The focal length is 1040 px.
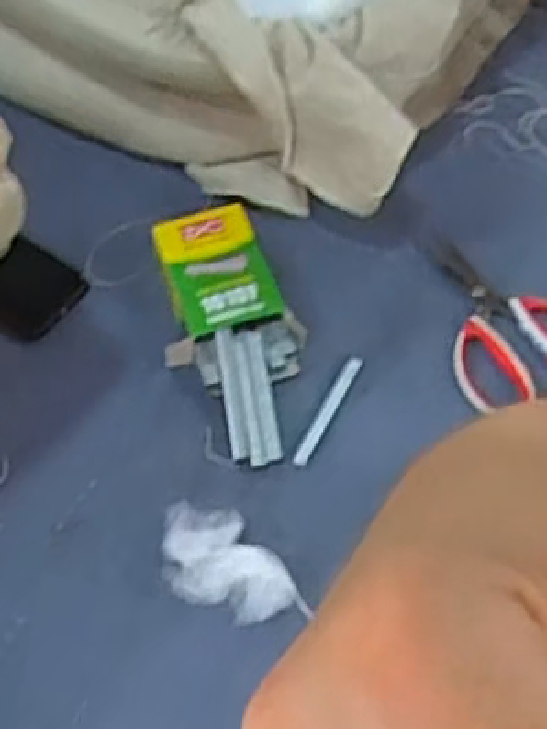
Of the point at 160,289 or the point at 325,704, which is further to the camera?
the point at 160,289

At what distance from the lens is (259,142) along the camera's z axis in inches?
34.68

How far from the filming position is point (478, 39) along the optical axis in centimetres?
103.7

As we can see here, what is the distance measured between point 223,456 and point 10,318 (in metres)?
0.211

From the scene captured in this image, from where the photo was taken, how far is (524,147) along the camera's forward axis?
94.5 cm

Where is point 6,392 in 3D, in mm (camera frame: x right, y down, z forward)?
(-205, 21, 788)

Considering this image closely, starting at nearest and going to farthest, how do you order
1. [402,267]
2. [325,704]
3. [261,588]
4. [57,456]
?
[325,704]
[261,588]
[57,456]
[402,267]

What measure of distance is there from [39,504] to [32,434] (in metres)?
0.060

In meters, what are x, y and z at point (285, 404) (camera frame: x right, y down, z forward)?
(0.009, 0.031, 0.783)

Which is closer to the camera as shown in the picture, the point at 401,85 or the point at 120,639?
the point at 120,639

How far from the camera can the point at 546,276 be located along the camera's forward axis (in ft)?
2.995

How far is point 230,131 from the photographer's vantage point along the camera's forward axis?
879 millimetres

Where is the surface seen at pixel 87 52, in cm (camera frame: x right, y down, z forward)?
(-15.5, -25.8, 86.7)

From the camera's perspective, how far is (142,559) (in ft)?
2.338

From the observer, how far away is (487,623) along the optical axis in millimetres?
143

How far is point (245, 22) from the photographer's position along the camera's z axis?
0.784m

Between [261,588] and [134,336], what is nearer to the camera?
[261,588]

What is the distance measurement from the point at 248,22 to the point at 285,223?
0.545ft

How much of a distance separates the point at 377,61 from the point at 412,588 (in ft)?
2.308

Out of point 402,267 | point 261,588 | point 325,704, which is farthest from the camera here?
point 402,267

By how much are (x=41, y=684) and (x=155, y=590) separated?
3.78 inches

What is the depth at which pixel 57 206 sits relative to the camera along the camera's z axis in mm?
866

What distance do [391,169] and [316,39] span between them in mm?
111
